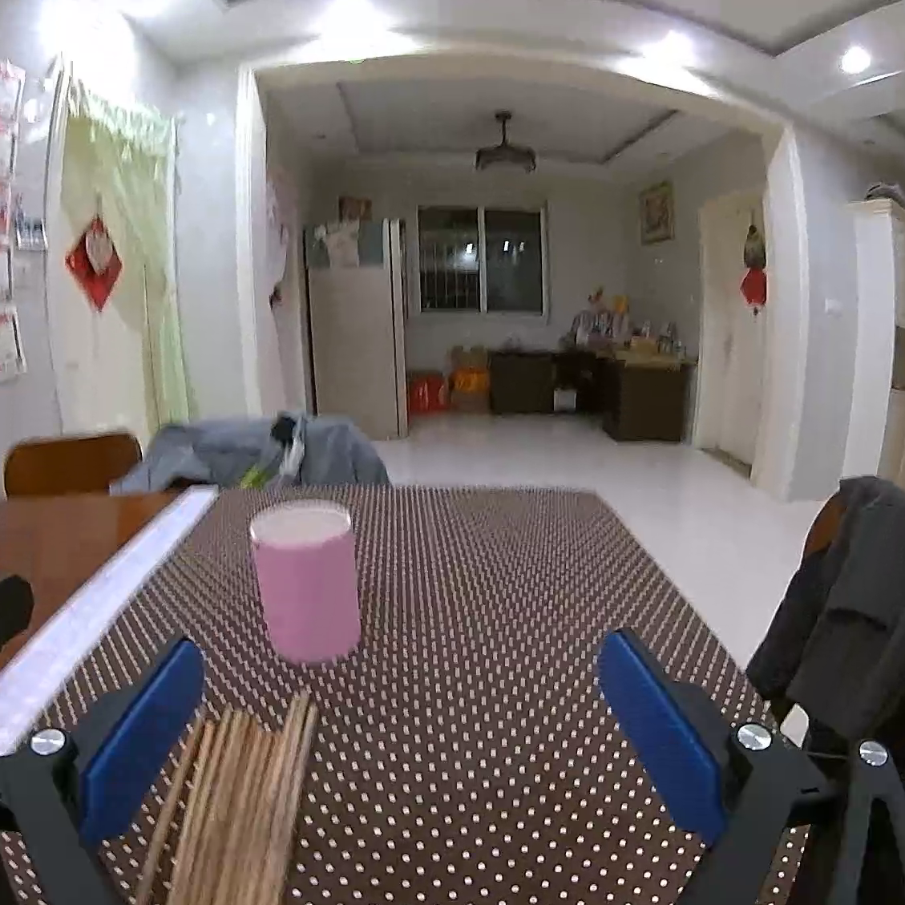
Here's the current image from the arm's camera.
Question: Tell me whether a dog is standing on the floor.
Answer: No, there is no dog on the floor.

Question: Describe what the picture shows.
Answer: A gripper with blue pads reaches over a patterned tabletop holding a pink cup and a bunch of thin sticks, with a tiled room and a window behind.

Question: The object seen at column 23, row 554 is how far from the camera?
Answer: 55.9 centimeters, roughly.

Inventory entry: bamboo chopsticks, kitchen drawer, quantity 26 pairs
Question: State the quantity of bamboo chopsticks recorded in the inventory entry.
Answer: The entry records 26 pairs of bamboo chopsticks.

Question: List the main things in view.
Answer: Pink cup, thin wooden sticks, dotted table covering, draped clothes, window, ceiling light, doors, green curtain

